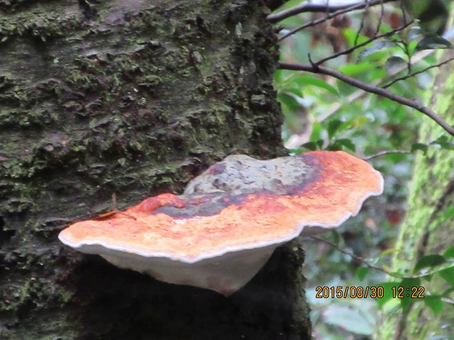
The thin branch near <362, 44> sits 60.1 centimeters from the camera.
The green leaf near <313, 82> and the thin branch near <362, 44> are 11.2 centimeters apart.
Seen from the camera, the green leaf near <313, 82> lies at a depth of 70.9 centimeters.
